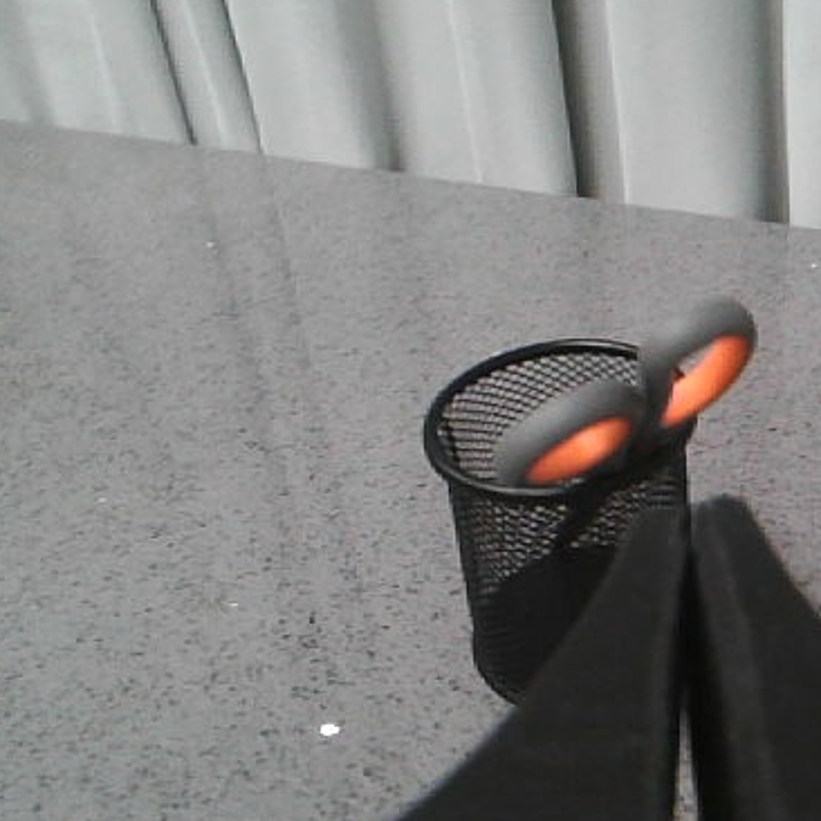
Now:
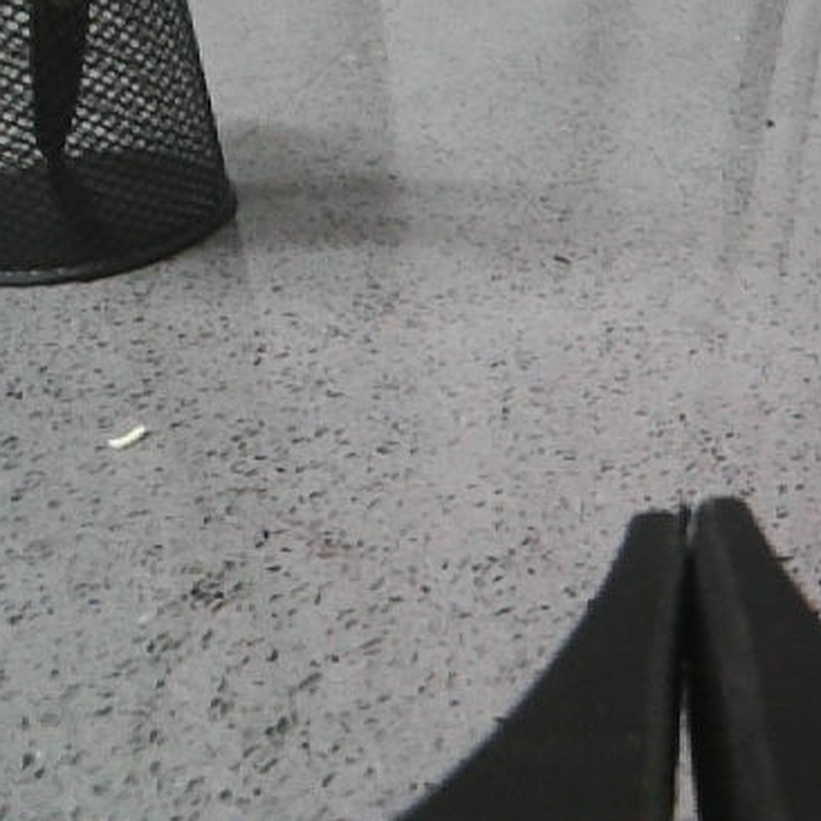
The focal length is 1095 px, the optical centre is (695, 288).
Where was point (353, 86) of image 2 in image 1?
[781, 461]
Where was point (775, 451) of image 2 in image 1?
out of view
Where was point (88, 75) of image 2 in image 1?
hidden
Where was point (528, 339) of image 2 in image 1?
out of view
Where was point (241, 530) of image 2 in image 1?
out of view
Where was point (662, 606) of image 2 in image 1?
on the gripper
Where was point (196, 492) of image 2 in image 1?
out of view
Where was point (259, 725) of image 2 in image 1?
out of view
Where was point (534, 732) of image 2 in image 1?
on the gripper
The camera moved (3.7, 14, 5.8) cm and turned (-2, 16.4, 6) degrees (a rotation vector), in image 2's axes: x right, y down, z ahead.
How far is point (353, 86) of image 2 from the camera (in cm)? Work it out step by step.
Match in image 1: (781, 461)
Lens distortion: small
With the camera's turn undone = (781, 461) rotated by (2, -16.4, -6) degrees = (481, 431)
Shift in y = 431 - 86 = 345 px
Pixels from centre = 431 - 288 = 143 px
Depth = (focal length · move down - pixels from centre · move ahead) / shift = (1095 · 14 - 143 · 5.8) / 345 = (15330 - 829.4) / 345 = 14500.6 / 345 = 42.0 cm
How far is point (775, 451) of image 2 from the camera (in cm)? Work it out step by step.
Match in image 1: out of view, so can't triangulate
Depth by eye ≈ 23.6 cm
